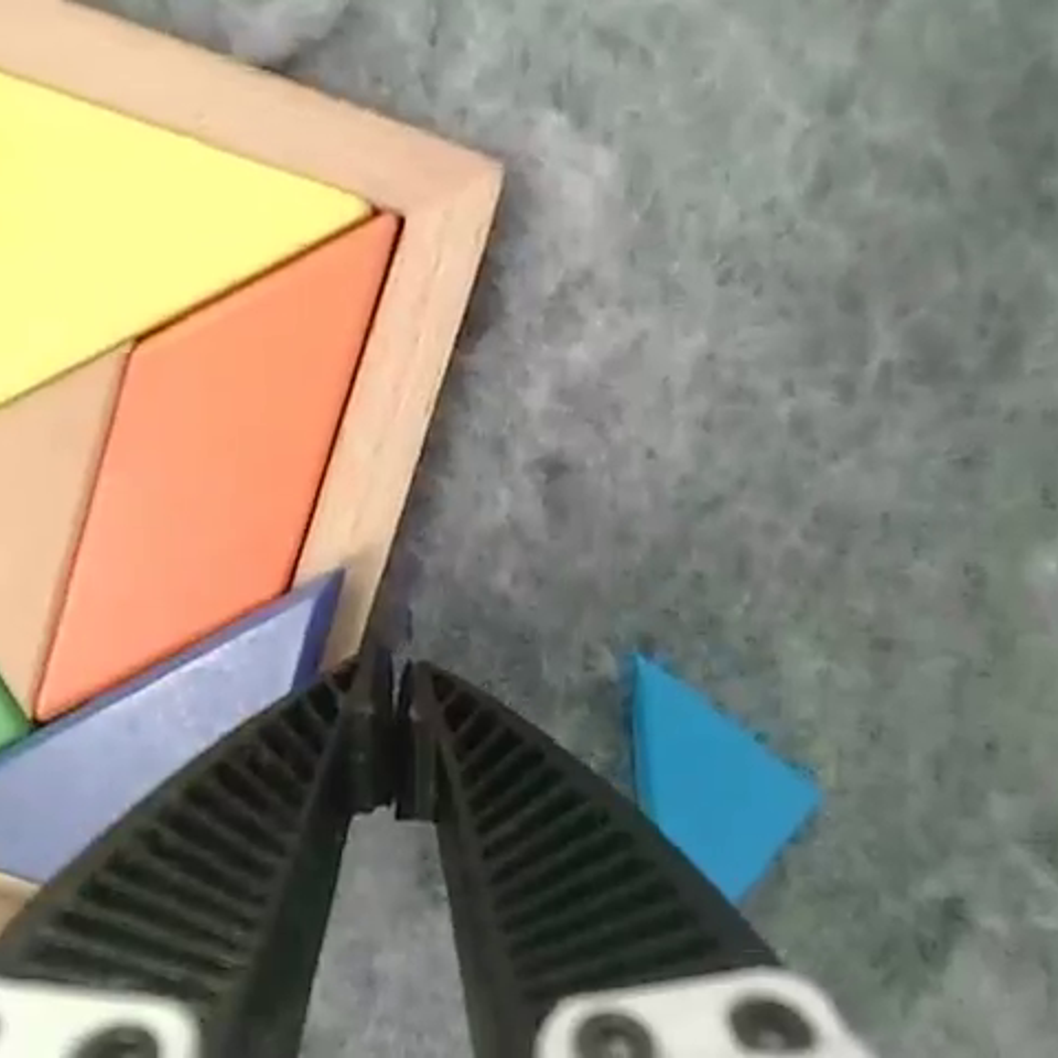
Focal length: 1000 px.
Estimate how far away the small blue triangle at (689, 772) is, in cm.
14.3
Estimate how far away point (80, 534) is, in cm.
12.2
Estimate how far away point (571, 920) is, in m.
0.086
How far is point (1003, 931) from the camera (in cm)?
15.0
